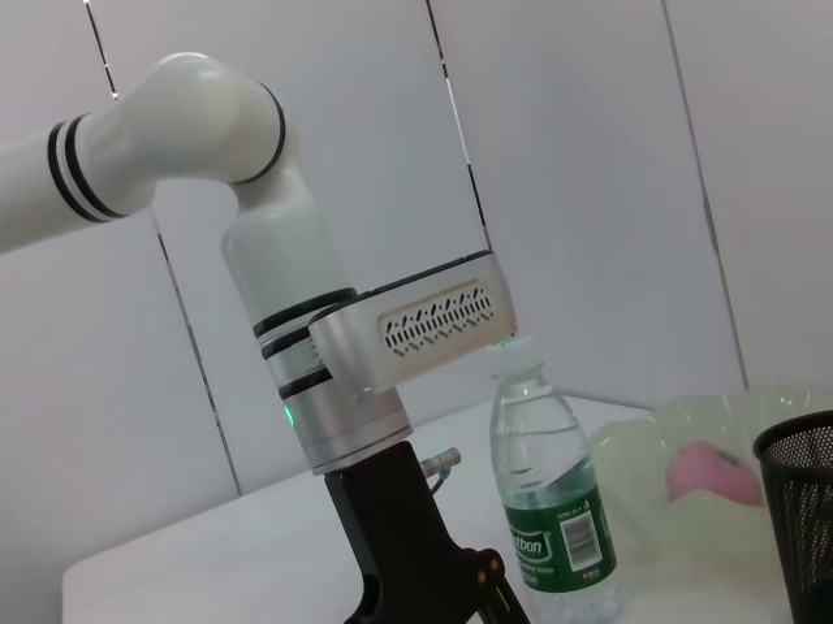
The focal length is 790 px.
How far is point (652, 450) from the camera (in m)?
0.65
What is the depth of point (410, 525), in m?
0.41
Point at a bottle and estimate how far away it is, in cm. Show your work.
Pixel: (544, 475)
Edges: (501, 496), (594, 471)
Apparent size = sqrt((594 - 501)**2 + (496 - 471)**2) = 96 px
Actual size ~ 5.8 cm
Distance = focal length * actual size / apparent size = 790 * 5.8 / 96 = 47.7 cm
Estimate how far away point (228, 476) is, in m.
0.97
